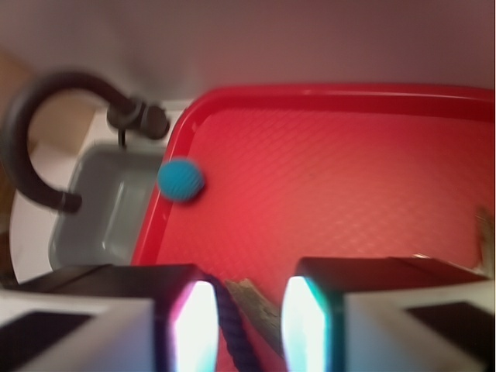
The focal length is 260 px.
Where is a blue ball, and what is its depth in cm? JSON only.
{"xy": [180, 180], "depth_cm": 23.1}
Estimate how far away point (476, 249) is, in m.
0.156
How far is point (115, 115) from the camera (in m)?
0.266
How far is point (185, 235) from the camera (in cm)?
24.0
